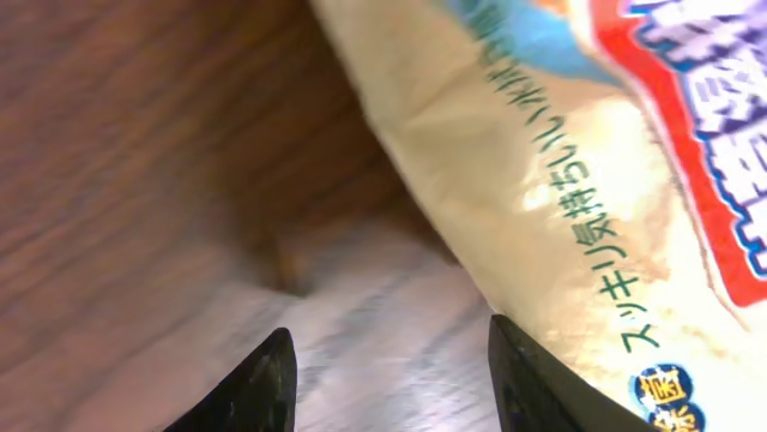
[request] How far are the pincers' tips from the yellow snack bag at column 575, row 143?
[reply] 65 mm
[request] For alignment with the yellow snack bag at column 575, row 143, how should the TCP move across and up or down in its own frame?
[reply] 39 mm right and 52 mm up
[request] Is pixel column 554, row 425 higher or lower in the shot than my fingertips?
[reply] lower
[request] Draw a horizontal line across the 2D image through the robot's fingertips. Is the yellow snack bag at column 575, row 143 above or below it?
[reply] above
